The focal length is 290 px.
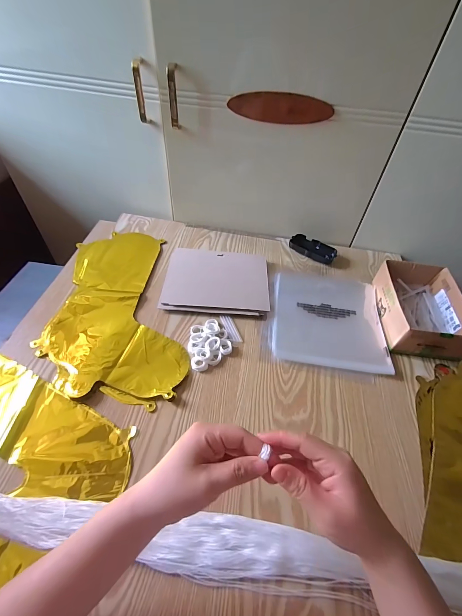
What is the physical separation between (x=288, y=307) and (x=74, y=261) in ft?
1.564

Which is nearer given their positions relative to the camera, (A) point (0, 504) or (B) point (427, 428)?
(A) point (0, 504)

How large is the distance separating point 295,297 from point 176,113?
1.419ft

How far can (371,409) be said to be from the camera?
1.473 feet

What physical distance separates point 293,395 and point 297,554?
19.4 centimetres

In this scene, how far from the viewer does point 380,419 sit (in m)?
0.440

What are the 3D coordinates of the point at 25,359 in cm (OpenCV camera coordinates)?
(-33.9, 8.4, 47.2)

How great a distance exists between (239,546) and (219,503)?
0.158 ft

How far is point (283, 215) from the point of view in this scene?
72.5 centimetres

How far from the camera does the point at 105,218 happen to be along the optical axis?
835 mm

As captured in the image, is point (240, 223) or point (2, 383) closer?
point (2, 383)

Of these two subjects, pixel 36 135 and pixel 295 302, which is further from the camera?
pixel 36 135

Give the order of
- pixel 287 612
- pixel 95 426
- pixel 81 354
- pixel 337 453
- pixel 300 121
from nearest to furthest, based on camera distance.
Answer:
pixel 337 453, pixel 287 612, pixel 95 426, pixel 81 354, pixel 300 121

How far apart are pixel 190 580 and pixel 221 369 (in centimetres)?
25.8

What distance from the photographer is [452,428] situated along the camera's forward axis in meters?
0.433

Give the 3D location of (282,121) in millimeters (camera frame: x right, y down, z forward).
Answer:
(101, -364, 558)

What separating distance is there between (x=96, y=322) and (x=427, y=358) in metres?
0.606

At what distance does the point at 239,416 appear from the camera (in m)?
0.430

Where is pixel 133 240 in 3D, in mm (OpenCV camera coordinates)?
(-238, -164, 694)

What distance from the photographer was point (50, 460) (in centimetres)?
37.6

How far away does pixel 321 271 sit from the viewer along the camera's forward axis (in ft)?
2.191

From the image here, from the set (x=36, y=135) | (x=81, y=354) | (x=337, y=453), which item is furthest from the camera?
(x=36, y=135)

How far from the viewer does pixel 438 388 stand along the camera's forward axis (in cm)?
47.9
